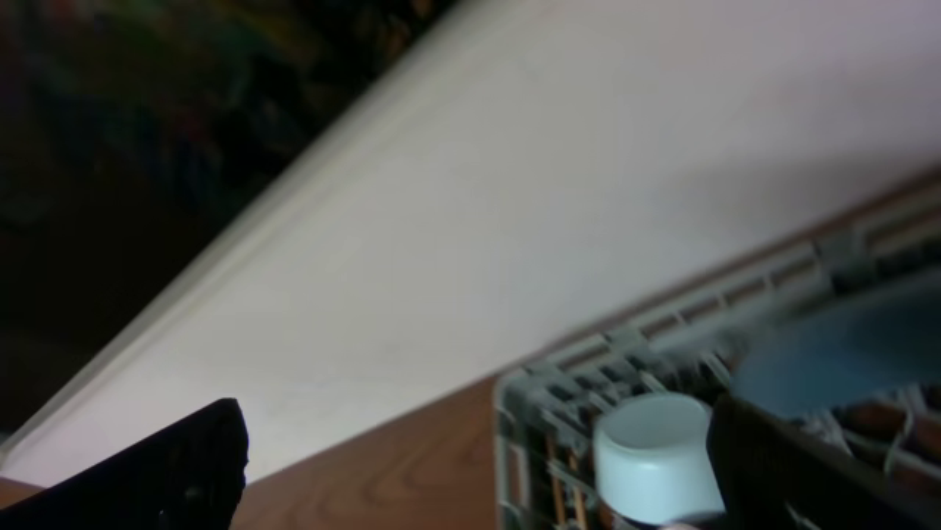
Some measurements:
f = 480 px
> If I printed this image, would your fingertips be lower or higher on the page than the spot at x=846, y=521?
Higher.
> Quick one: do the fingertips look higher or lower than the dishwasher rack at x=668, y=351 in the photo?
Lower.
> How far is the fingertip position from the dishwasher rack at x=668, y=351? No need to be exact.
43 cm.
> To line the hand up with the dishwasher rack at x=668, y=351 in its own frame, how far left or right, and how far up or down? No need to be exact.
20 cm right, 21 cm down.
